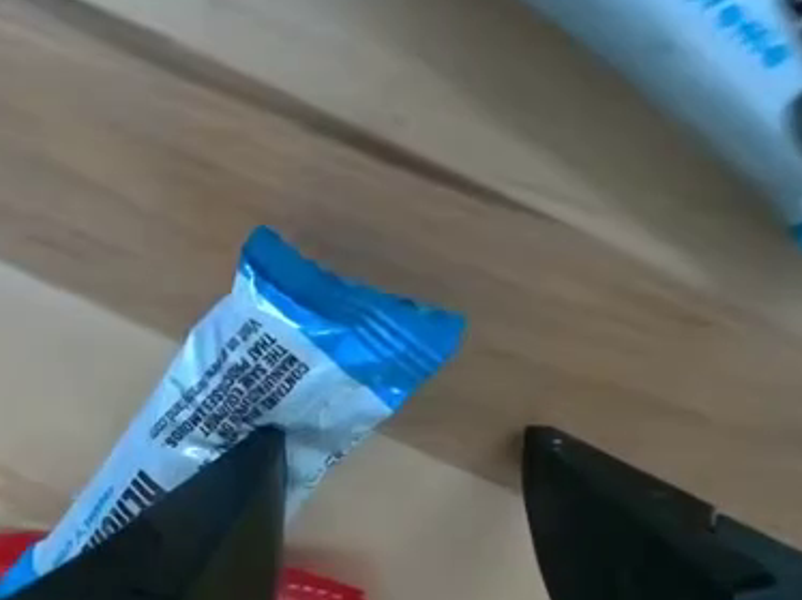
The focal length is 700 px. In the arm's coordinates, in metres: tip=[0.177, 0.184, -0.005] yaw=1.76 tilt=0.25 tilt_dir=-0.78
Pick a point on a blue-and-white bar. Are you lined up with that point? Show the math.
Blue-and-white bar: pixel (211, 412)
Spot straight below the gripper: (421, 431)
Offset right in the picture ≈ -0.030 m
Offset up in the picture ≈ 0.011 m
Picture right, in the arm's axes = (cos(yaw), sin(yaw)) = (cos(1.76), sin(1.76)) = (-0.188, 0.982)
Picture up, in the arm's axes = (-sin(yaw), cos(yaw)) = (-0.982, -0.188)
Move = offset right * picture right + offset up * picture up = -0.030 * (-0.188, 0.982) + 0.011 * (-0.982, -0.188) = (-0.005, -0.032) m
Goal = tip + move = (0.177, 0.184) + (-0.005, -0.032) = (0.172, 0.152) m
Distance to move = sqrt((-0.005)^2 + (-0.032)^2) = 0.032 m
Lined up (within 0.02 m)? 0.032 >= 0.02, so no
